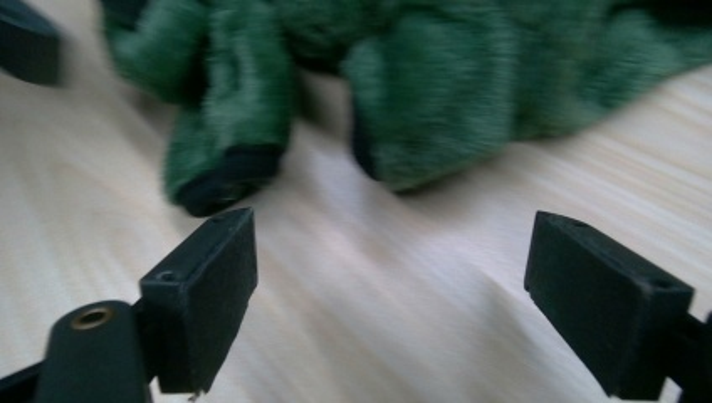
[INFO] sensor-to-surface at (x=499, y=247) distance (millimeters): 122
[INFO] depth at the surface at (x=91, y=249) (millimeters): 139
[INFO] the surface at (x=489, y=387) z-depth (millimeters): 103
[INFO] depth at the surface at (x=212, y=26) (millimeters): 129
[INFO] depth of the surface at (x=554, y=244) (millimeters): 84
[INFO] the surface at (x=455, y=59) depth from viewpoint (millimeters): 102
